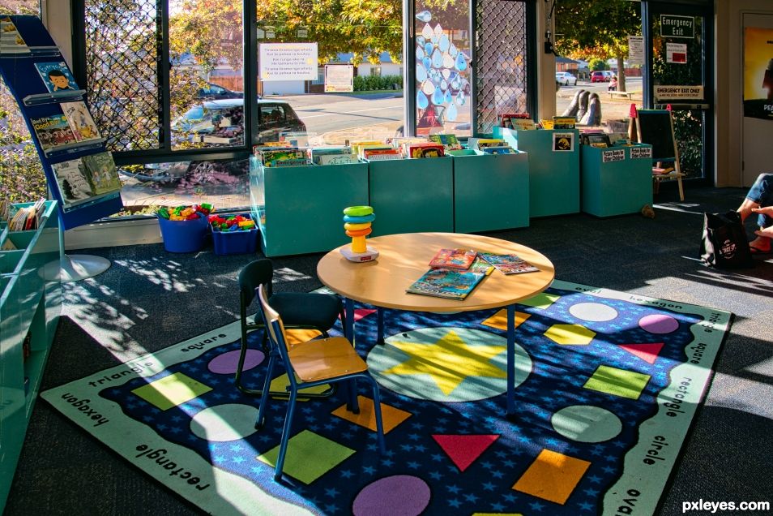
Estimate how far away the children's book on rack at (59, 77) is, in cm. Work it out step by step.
Endpoints: (34, 63), (78, 89)
Real size ≈ 44.1 cm
Apparent size = √((78 - 34)² + (89 - 63)²) = 51 px
Focal length ≈ 700 px
Distance = focal length × real size / apparent size = 700 × 44.1 / 51 = 605.3 cm
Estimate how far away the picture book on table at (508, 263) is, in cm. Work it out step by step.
Endpoints: (477, 253), (538, 271)
Real size ≈ 37.5 cm
Apparent size = √((538 - 477)² + (271 - 253)²) = 64 px
Distance = focal length × real size / apparent size = 700 × 37.5 / 64 = 410.2 cm
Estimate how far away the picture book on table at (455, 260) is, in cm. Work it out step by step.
Endpoints: (432, 258), (475, 260)
Real size ≈ 25.9 cm
Apparent size = √((475 - 432)² + (260 - 258)²) = 43 px
Distance = focal length × real size / apparent size = 700 × 25.9 / 43 = 421.6 cm
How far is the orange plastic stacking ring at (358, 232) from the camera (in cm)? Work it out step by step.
Endpoints: (345, 234), (371, 230)
Real size ≈ 15.7 cm
Apparent size = √((371 - 345)² + (234 - 230)²) = 26 px
Distance = focal length × real size / apparent size = 700 × 15.7 / 26 = 422.7 cm
